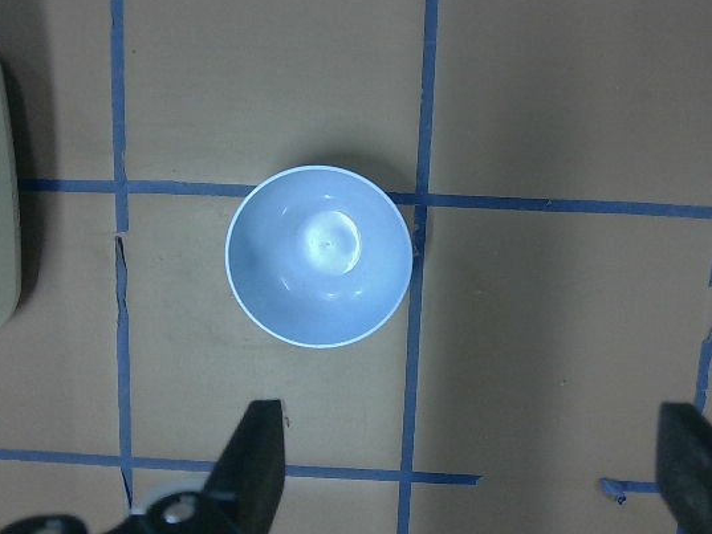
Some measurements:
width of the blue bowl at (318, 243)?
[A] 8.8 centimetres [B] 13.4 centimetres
B
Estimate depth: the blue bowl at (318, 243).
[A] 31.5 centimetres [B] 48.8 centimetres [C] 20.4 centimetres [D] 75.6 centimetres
B
